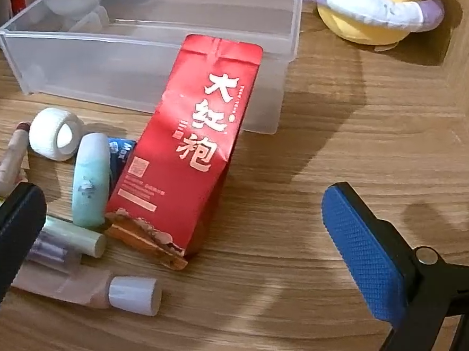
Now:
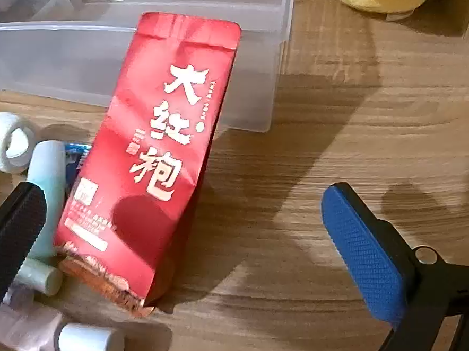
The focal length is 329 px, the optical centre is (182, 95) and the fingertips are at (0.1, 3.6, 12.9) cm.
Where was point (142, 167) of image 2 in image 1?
[185, 148]
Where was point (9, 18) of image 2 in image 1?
[47, 30]
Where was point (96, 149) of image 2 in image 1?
[146, 135]
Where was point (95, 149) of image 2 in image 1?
[146, 135]
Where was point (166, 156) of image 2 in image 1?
[204, 140]
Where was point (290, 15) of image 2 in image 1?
[297, 42]
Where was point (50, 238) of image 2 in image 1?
[100, 208]
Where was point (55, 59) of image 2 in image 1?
[93, 67]
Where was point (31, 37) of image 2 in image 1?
[75, 46]
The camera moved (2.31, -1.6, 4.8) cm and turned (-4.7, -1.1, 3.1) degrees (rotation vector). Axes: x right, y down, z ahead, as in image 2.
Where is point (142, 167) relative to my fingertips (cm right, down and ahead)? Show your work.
In image 1: (185, 148)
Lens distortion: small
Without the rotation = (185, 148) rotated by (4.7, 1.1, -3.1) degrees = (193, 120)
Parallax in x = 193 − 142 = 51 px
Pixels from centre = 193 − 182 = 11 px
Depth = (focal length × move right − pixels from centre × move ahead) / parallax = (329 × 2.31 − 11 × 4.8) / 51 = (759.99 − 52.8) / 51 = 707.19 / 51 = 13.9 cm
Right of the camera = (x − centre x) × depth / focal length = (142 − 182) × 13.9 / 329 = -1.7 cm
Down from the camera = (y − centre y) × depth / focal length = (167 − 95) × 13.9 / 329 = 3.0 cm
Offset = (right, down, depth) − fingertips = (-1.7, 3.0, 13.9) − (0.1, 3.6, 12.9) = (-1.8, -0.6, 1.0) cm
Between the fingers? maybe
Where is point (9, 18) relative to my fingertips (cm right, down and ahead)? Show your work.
In image 1: (47, 30)
Lens distortion: too large to triangulate
Estimated depth ≈ 27.8 cm
Right of the camera ≈ -16.7 cm
Down from the camera ≈ -7.4 cm
Offset = (right, down, depth) − fingertips = (-16.7, -7.4, 27.8) − (0.1, 3.6, 12.9) = (-16.8, -11.0, 14.9) cm
Between the fingers? no
